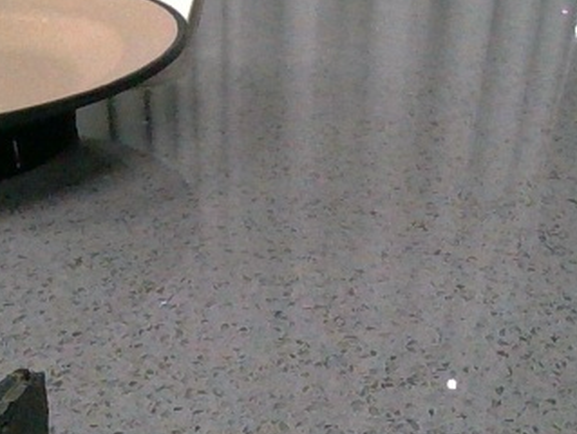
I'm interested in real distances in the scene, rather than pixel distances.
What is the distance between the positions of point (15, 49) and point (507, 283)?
276 mm

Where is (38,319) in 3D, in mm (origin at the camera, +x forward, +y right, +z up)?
(218, -77, -31)

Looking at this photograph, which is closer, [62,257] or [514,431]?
[514,431]

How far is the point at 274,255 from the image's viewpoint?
25.5cm

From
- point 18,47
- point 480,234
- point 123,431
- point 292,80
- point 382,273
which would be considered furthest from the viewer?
point 292,80

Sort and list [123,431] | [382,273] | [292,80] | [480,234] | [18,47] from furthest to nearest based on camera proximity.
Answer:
[292,80]
[18,47]
[480,234]
[382,273]
[123,431]

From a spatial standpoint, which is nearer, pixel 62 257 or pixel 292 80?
pixel 62 257

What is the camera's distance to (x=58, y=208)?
0.281 m

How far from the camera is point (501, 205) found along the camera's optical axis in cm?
29.3

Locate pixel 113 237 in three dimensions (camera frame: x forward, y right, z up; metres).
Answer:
(0.263, -0.064, -0.008)

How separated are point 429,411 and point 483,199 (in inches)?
5.15

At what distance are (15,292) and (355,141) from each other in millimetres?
179

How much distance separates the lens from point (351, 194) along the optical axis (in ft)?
0.980

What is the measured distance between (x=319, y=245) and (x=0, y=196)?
0.434 feet

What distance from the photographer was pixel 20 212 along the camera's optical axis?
0.911ft

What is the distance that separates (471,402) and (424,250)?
7.8 centimetres

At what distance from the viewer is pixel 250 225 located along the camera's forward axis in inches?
10.77

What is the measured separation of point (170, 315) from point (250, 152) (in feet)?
0.423

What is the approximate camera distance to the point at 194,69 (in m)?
0.439

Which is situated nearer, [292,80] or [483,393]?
[483,393]

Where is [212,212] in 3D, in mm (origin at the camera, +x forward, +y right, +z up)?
(282, -30, 2)

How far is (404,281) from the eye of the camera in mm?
243

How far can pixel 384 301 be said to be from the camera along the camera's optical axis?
0.232 metres
